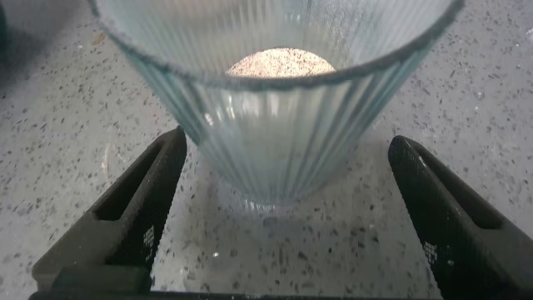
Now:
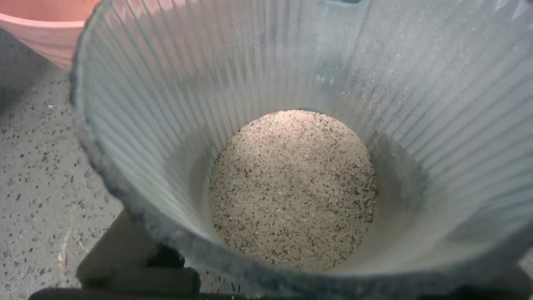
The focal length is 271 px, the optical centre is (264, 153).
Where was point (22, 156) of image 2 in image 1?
[61, 88]
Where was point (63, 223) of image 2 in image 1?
[103, 140]
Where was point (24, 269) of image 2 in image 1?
[75, 174]
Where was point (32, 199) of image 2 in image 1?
[74, 122]
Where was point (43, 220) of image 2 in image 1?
[86, 138]
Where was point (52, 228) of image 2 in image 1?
[93, 144]
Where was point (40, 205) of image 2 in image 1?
[81, 126]
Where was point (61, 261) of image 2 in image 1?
[104, 168]
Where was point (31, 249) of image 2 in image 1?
[78, 159]
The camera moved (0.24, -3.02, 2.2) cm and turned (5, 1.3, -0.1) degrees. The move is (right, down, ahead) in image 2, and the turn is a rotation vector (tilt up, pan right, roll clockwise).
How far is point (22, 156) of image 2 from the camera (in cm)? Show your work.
Match in image 1: (61, 88)
Lens distortion: small
Corrected for the turn = (61, 88) rotated by (-5, -1.3, 0.1) degrees = (55, 111)
Disparity in y = 111 - 156 = -45 px
Pixels from centre = 111 - 153 = -42 px
Depth = (focal length · move down - pixels from centre · move ahead) / disparity = (271 · (-3.02) - (-42) · 2.2) / (-45) = (-818.42 - (-92.4)) / (-45) = -726.02 / (-45) = 16.1 cm
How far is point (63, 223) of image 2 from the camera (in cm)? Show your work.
Match in image 1: (103, 140)
Lens distortion: small
Corrected for the turn = (103, 140) rotated by (-5, -1.3, 0.1) degrees = (95, 163)
Disparity in y = 163 - 223 = -60 px
Pixels from centre = 163 - 153 = 10 px
Depth = (focal length · move down - pixels from centre · move ahead) / disparity = (271 · (-3.02) - 10 · 2.2) / (-60) = (-818.42 - 22) / (-60) = -840.42 / (-60) = 14.0 cm
